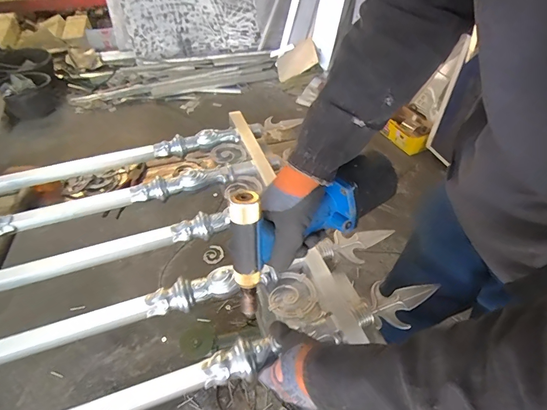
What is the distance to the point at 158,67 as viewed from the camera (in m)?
2.420

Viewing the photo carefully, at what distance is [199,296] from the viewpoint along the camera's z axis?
58.5cm

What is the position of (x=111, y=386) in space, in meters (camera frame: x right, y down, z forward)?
(-0.499, 0.558, 1.102)

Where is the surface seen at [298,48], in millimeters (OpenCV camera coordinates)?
(170, -1053, 2413)

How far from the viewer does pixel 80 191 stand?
2.811ft

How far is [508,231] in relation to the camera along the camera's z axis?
44.4 cm

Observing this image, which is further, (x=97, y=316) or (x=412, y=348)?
(x=97, y=316)

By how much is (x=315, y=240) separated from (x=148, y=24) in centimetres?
257.1

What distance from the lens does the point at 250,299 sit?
0.443 m

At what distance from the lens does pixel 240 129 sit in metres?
0.884

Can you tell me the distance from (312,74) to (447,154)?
40.17 inches

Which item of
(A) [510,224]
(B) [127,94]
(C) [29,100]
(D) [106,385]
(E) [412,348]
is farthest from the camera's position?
(B) [127,94]

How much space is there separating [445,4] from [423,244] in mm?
485

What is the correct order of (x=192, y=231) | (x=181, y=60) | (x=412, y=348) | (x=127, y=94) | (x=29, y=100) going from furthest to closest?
(x=181, y=60), (x=127, y=94), (x=29, y=100), (x=192, y=231), (x=412, y=348)

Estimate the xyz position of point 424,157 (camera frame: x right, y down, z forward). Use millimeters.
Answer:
(768, -240, 1826)

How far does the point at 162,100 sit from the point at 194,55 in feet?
1.698

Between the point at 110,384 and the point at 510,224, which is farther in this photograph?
the point at 110,384

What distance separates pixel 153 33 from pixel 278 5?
3.005 feet

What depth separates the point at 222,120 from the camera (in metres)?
2.213

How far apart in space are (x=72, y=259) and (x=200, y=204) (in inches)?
39.56

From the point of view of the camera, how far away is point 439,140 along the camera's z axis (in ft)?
5.896

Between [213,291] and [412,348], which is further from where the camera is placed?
[213,291]

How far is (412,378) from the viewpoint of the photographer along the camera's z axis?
31.4cm
